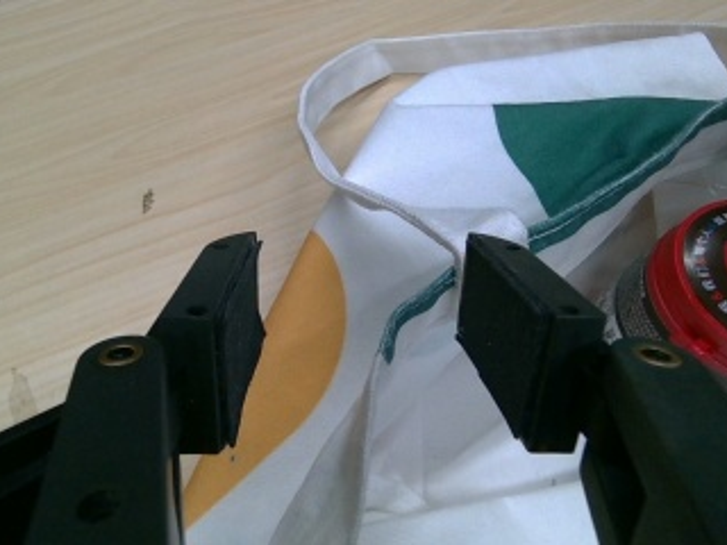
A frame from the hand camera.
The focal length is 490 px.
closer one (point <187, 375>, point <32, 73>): point <187, 375>
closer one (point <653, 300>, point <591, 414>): point <591, 414>
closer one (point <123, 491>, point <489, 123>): point <123, 491>
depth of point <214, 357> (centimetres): 7.8
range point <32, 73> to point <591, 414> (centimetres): 36.2
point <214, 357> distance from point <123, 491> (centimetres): 3.0
